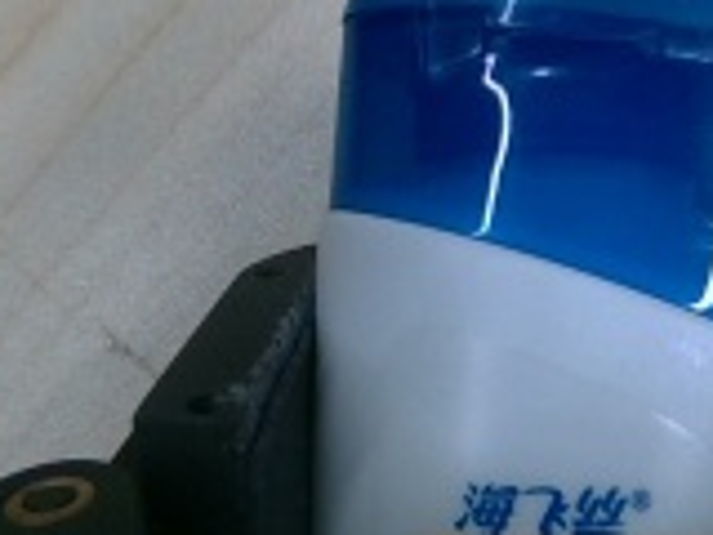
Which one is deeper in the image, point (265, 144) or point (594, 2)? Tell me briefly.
Point (265, 144), I'd say.

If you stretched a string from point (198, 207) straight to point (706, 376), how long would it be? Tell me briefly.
Roughly 7.2 cm in a straight line.

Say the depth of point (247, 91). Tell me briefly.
Estimated at 12.0 cm.

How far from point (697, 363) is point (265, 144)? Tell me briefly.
I'd say 6.9 cm.

